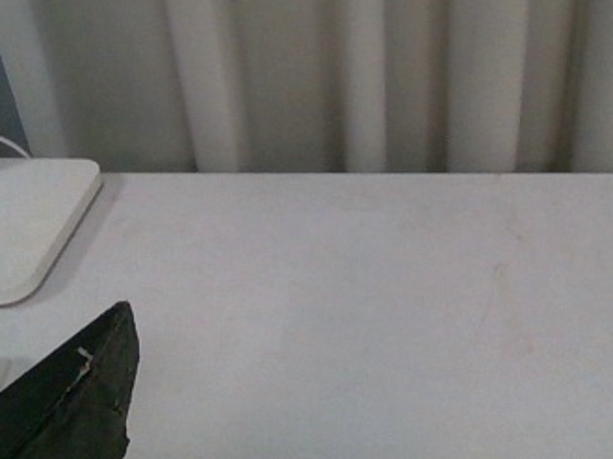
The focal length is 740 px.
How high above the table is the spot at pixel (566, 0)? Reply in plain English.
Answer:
It's 0.133 meters up.
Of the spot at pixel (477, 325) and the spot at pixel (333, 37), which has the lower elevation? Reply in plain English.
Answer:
It's the spot at pixel (477, 325).
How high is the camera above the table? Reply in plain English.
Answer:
It's 0.306 meters up.
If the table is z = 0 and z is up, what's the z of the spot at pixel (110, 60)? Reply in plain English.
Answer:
Its height is 0.079 meters.
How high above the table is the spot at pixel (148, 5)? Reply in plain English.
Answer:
Its height is 0.127 meters.
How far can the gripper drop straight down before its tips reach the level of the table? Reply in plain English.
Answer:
The tips are 0.238 meters up.
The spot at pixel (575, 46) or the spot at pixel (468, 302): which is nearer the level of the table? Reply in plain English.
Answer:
The spot at pixel (468, 302) is lower.
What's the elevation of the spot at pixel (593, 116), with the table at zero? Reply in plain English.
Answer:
Its height is 0.045 meters.
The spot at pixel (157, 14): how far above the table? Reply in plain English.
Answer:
It's 0.119 meters up.
